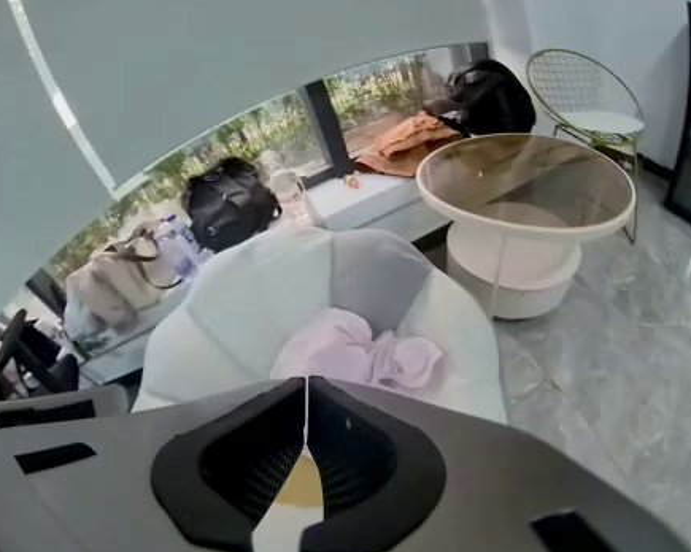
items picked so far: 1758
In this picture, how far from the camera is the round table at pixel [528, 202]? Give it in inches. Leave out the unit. 34.1
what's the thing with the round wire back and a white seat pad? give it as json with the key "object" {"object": "chair"}
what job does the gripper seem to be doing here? maybe picking up or tidying the crumpled pink cloth
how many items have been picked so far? 1758 items have been picked so far.
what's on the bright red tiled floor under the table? the floor's grey, not red
